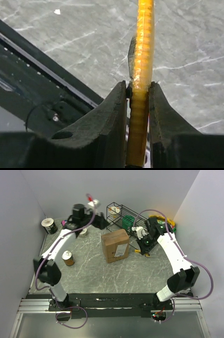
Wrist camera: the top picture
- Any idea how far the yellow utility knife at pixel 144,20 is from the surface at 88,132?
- About 7.8 cm apart.
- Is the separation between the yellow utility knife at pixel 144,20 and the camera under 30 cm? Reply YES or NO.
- YES.
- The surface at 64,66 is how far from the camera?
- Somewhere near 41.4 cm.
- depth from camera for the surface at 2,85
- About 45.7 cm from the camera.
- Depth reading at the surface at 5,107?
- Estimated at 48.7 cm.
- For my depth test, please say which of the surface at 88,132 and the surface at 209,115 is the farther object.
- It's the surface at 209,115.
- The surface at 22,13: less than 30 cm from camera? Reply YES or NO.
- NO.
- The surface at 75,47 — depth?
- About 39.0 cm.
